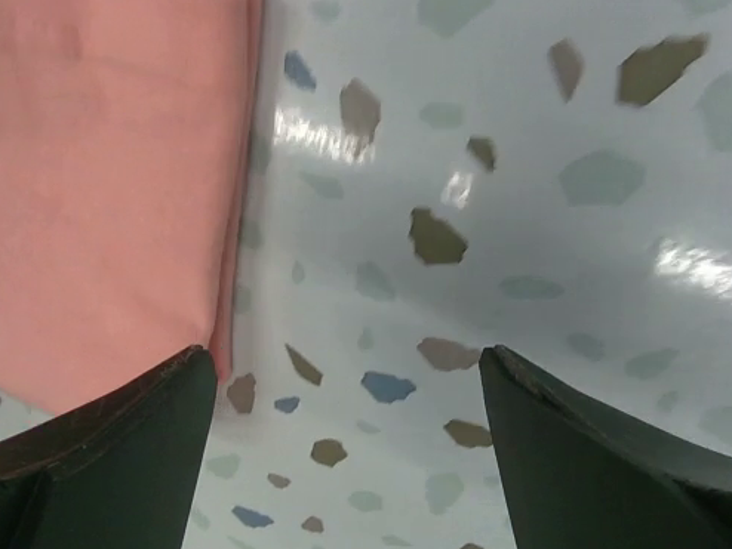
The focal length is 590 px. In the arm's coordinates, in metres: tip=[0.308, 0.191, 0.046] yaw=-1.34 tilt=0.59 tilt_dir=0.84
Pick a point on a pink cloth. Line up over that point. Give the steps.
Pink cloth: pixel (61, 67)
Spot straight below the gripper: (391, 298)
Error right in the image: about -0.100 m
Error up in the image: about 0.068 m
Image right, in the arm's axes = (cos(yaw), sin(yaw)) = (cos(-1.34), sin(-1.34)) = (0.229, -0.973)
Image up, in the arm's axes = (-sin(yaw), cos(yaw)) = (0.973, 0.229)
Move = error right * image right + error up * image up = -0.100 * (0.229, -0.973) + 0.068 * (0.973, 0.229) = (0.043, 0.113) m
Target = tip + move = (0.308, 0.191) + (0.043, 0.113) = (0.351, 0.304) m
Distance to move = sqrt(0.043^2 + 0.113^2) = 0.121 m
Already lined up (within 0.02 m)? 0.121 >= 0.02, so no
